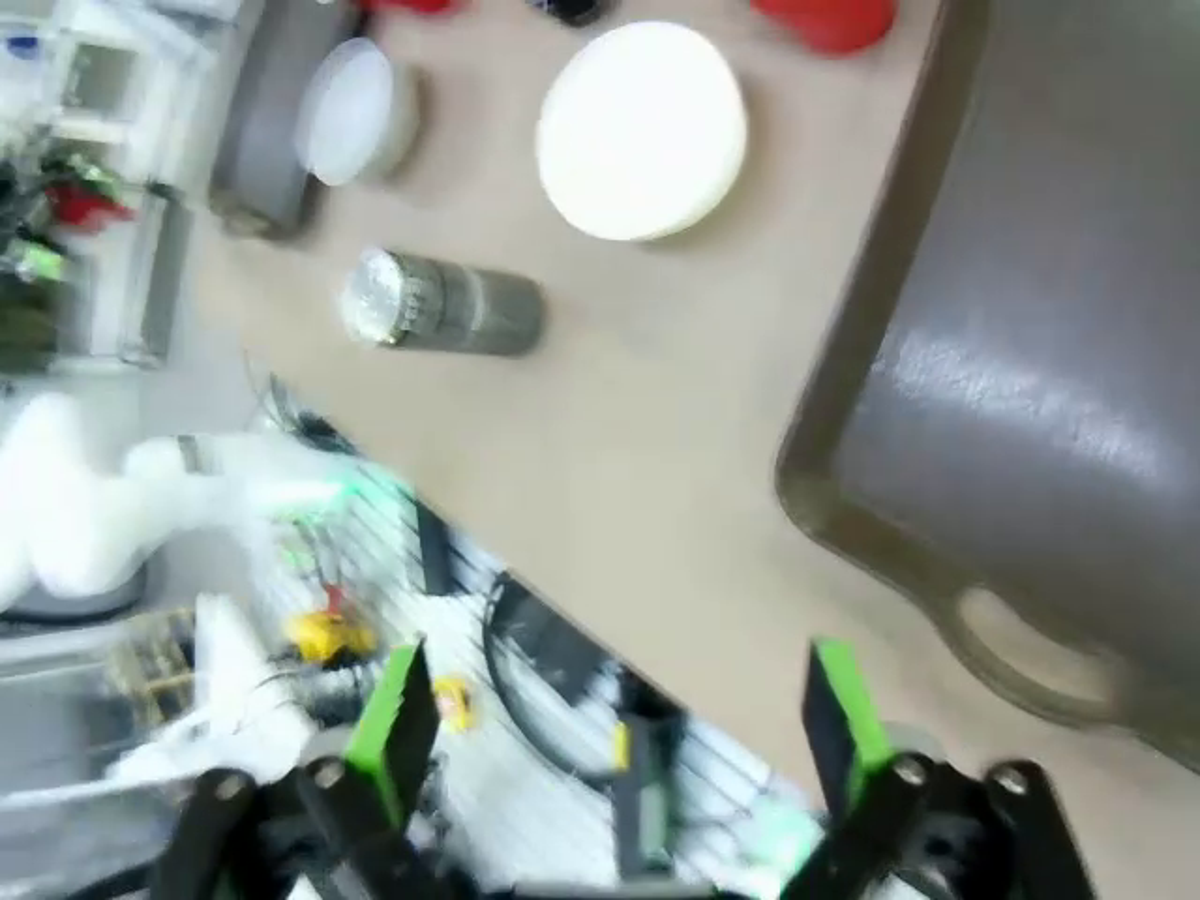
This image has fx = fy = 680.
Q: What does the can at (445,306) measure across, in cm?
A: 4.9 cm
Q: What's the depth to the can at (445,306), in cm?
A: 34.3 cm
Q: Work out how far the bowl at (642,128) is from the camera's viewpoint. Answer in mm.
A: 319 mm
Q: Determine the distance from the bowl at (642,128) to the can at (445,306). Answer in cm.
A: 13.8 cm
